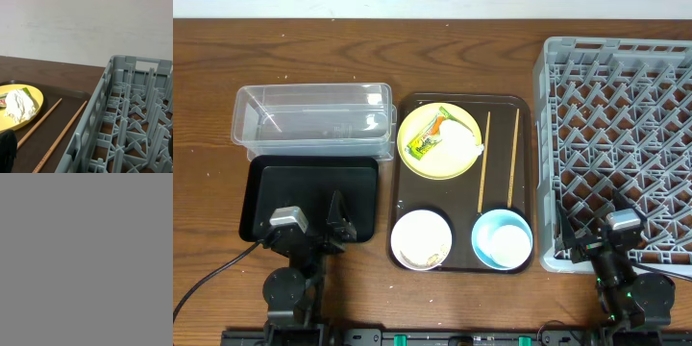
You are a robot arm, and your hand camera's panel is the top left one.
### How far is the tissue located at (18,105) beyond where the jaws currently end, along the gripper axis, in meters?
0.229

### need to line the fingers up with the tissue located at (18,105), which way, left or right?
left

